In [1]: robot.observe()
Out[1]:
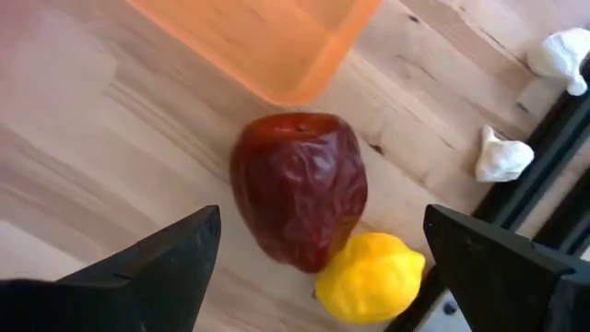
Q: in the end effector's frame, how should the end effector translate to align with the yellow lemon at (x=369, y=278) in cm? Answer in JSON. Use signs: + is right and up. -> {"right_cm": 3.0, "up_cm": -7.1}
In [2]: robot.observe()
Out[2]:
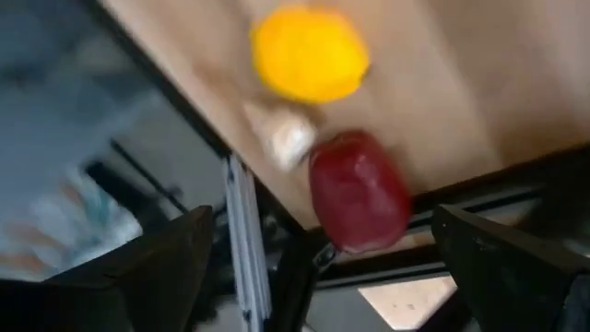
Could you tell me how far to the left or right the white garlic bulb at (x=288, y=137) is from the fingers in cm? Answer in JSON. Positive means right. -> {"right_cm": -2.0}
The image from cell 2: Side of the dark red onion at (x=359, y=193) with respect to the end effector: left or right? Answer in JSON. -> {"result": "right"}
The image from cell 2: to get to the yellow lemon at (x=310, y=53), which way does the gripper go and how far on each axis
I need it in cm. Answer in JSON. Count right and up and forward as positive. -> {"right_cm": -0.5, "up_cm": 5.6, "forward_cm": 7.4}
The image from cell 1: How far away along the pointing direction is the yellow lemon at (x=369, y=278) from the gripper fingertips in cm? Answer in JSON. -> {"result_cm": 4.9}
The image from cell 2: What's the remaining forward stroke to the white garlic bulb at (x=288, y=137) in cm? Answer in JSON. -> {"result_cm": 10.6}
